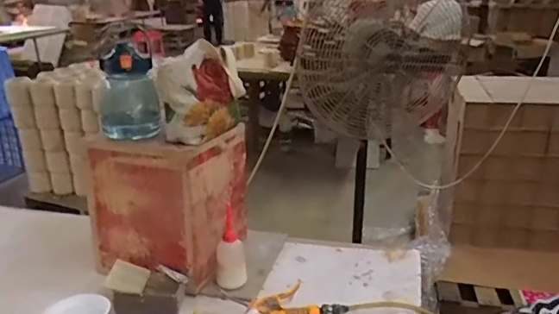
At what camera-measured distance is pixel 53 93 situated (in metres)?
2.625

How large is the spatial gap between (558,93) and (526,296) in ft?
2.800

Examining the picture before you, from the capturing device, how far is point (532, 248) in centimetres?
221.1

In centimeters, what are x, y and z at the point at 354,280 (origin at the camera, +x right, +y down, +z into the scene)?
(16.1, 26.7, 106.7)

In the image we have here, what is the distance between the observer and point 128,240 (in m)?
1.024

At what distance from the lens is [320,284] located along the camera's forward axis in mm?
1056

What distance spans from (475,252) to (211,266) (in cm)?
162.5

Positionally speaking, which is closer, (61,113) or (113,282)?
(113,282)

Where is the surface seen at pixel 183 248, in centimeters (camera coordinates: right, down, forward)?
(-19.4, 18.3, 99.4)

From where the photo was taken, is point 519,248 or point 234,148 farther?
point 519,248

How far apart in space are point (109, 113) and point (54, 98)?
1.884 m

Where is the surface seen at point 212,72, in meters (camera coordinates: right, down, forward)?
(-0.133, -0.168, 0.984)

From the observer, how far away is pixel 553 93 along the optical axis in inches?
80.39

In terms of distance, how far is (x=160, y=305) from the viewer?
93.7cm

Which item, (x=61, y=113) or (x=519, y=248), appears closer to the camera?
(x=519, y=248)

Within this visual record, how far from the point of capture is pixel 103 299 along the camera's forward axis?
92.6 centimetres

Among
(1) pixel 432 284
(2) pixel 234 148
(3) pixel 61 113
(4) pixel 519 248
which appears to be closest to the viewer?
(2) pixel 234 148

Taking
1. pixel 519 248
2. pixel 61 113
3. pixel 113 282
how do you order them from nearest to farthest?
pixel 113 282
pixel 519 248
pixel 61 113

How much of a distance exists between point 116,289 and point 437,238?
163.5 cm

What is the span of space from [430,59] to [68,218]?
1120mm

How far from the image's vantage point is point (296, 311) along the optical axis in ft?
3.093

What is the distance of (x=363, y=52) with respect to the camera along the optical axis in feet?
4.868

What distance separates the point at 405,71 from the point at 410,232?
1.291 metres
